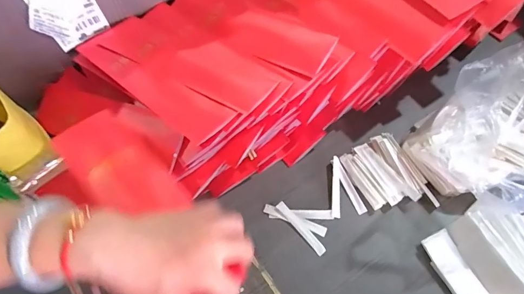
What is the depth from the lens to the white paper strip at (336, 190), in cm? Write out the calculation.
Edge pixels: (336, 155), (336, 218)
Actual span across the view: about 9.1 cm
Apparent span = 218 - 155 = 63 px
Focal length: about 350 px
Depth = focal length * actual span / apparent span = 350 * 9.1 / 63 = 50.6 cm
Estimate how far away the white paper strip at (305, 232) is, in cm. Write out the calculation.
Edge pixels: (277, 203), (326, 250)
Actual span across the view: about 9.3 cm
Apparent span = sqrt((326 - 277)^2 + (250 - 203)^2) = 68 px
Depth = focal length * actual span / apparent span = 350 * 9.3 / 68 = 47.9 cm
